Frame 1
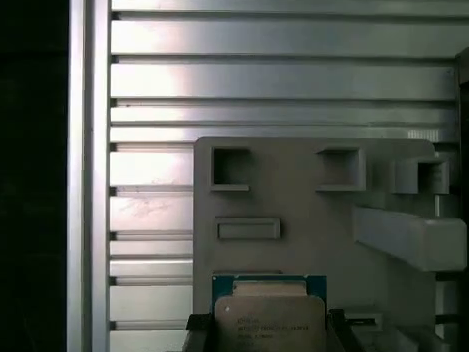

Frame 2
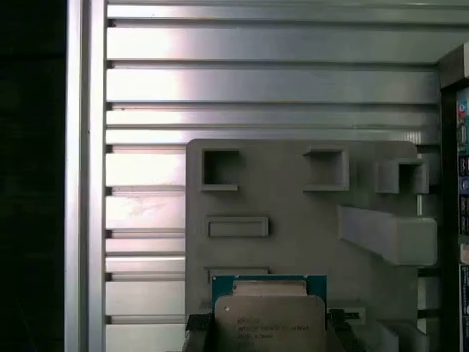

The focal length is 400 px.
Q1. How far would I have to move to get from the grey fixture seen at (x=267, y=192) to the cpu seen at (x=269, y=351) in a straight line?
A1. ~22.5 cm

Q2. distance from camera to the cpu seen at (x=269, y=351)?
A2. ~15.0 cm

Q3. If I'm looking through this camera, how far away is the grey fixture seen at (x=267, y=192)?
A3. ~36.8 cm

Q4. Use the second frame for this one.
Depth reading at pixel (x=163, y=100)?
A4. ~37.7 cm

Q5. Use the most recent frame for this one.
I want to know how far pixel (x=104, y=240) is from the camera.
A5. ~37.5 cm

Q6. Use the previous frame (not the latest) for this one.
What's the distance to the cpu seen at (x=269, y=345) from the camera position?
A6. ~14.9 cm

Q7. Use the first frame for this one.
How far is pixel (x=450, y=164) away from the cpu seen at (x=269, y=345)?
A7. ~29.2 cm

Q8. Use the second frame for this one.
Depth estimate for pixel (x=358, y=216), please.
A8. ~31.6 cm

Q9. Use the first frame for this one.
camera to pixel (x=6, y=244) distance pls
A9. ~119.7 cm

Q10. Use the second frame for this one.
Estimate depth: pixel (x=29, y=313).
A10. ~121.2 cm

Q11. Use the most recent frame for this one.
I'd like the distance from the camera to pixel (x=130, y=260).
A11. ~37.3 cm

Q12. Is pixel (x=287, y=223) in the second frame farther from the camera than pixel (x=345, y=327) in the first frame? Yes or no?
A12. Yes

